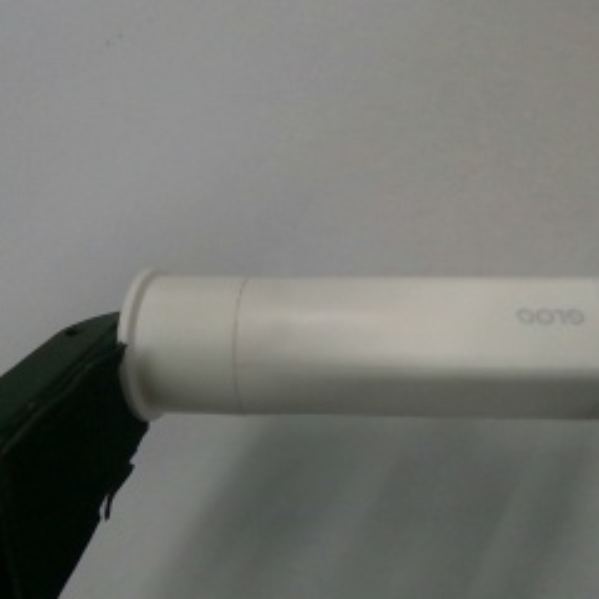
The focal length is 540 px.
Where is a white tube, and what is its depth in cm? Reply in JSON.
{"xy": [480, 348], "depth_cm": 7.5}
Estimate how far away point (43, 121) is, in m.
0.20
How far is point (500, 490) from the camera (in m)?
0.12
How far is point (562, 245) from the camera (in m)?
0.15
